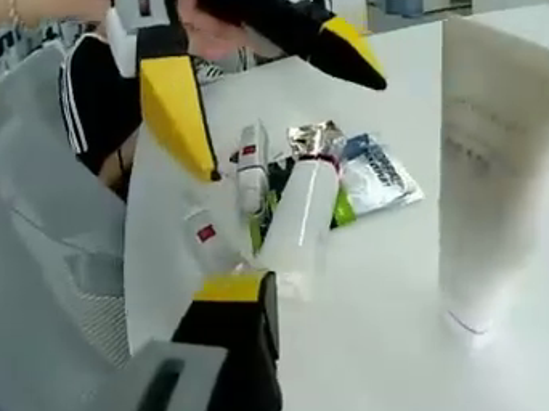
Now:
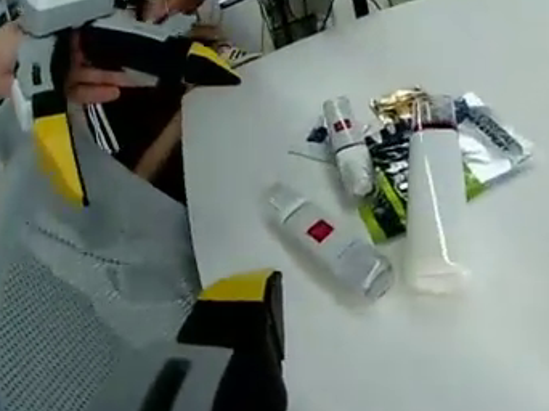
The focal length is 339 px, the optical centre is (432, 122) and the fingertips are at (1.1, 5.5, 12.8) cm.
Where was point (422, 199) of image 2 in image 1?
[281, 220]
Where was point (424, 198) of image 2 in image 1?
[283, 219]
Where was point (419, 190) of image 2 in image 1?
[282, 210]
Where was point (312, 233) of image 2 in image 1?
[200, 234]
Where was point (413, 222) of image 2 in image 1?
[268, 238]
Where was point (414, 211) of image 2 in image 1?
[272, 229]
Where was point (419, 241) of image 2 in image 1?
[268, 253]
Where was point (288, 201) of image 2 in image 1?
[190, 207]
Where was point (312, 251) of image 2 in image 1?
[198, 249]
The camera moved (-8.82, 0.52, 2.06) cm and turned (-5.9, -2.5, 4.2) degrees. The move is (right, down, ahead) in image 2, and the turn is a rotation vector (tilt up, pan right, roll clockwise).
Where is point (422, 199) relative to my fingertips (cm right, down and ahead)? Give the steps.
Same point in image 1: (281, 220)
Lens distortion: too large to triangulate
Depth ≈ 21.0 cm
Right of the camera = (x - centre x) × depth / focal length = (422 - 432) × 21.0 / 339 = -0.6 cm
Down from the camera = (y - centre y) × depth / focal length = (199 - 122) × 21.0 / 339 = 4.8 cm
From the fingertips = (right, down, depth) - fingertips = (-0.6, 4.8, 21.0) - (1.1, 5.5, 12.8) = (-1.7, -0.7, 8.2) cm
Is that point where the fingertips would close? no
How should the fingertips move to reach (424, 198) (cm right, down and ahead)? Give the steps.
Same point in image 1: (283, 219)
Lens distortion: too large to triangulate
Depth ≈ 21.0 cm
Right of the camera = (x - centre x) × depth / focal length = (424 - 432) × 21.0 / 339 = -0.5 cm
Down from the camera = (y - centre y) × depth / focal length = (198 - 122) × 21.0 / 339 = 4.7 cm
From the fingertips = (right, down, depth) - fingertips = (-0.5, 4.7, 21.0) - (1.1, 5.5, 12.8) = (-1.6, -0.8, 8.2) cm
Is that point where the fingertips would close? no
